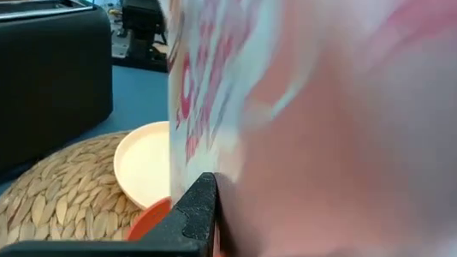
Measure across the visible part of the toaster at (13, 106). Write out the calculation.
Physical span ≈ 18.9 cm
Edge pixels: (13, 1), (13, 167)
Apparent span = 167 - 1 = 166 px
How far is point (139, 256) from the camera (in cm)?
3.5
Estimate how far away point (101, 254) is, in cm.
3.5
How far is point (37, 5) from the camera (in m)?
0.321
